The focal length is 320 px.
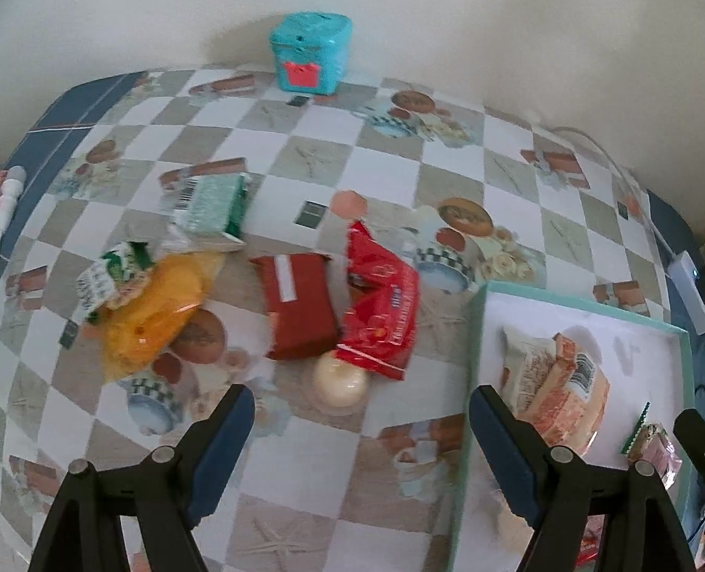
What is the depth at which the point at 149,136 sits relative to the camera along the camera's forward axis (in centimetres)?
30.0

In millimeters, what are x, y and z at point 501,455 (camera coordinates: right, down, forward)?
(43, 49, 77)

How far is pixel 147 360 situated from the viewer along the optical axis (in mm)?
168

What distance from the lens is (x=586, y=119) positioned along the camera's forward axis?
12.37 inches

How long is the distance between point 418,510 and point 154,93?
0.565 metres

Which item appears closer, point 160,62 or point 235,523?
point 235,523

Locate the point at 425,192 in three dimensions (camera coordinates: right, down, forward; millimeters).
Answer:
(66, -86, 281)

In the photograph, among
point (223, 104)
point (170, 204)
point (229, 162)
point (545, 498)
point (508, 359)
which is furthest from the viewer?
point (223, 104)

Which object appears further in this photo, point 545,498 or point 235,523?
point 235,523

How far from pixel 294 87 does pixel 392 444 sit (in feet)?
1.249

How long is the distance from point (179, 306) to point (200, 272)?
1.08 inches

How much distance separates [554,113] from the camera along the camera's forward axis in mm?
330

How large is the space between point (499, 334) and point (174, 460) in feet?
0.740

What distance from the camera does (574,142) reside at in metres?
0.337

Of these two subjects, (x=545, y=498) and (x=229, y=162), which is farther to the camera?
(x=229, y=162)

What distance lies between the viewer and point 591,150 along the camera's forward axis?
334mm

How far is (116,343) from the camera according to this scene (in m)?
0.160

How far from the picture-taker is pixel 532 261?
26.1 centimetres

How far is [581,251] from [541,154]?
137 millimetres

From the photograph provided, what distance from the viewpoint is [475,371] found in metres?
0.196

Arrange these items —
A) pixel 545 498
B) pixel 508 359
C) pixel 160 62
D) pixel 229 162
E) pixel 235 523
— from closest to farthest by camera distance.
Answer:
pixel 545 498, pixel 235 523, pixel 508 359, pixel 229 162, pixel 160 62

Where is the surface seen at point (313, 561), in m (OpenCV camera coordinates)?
(-0.027, 0.181, 0.155)

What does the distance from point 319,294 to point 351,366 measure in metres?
0.053
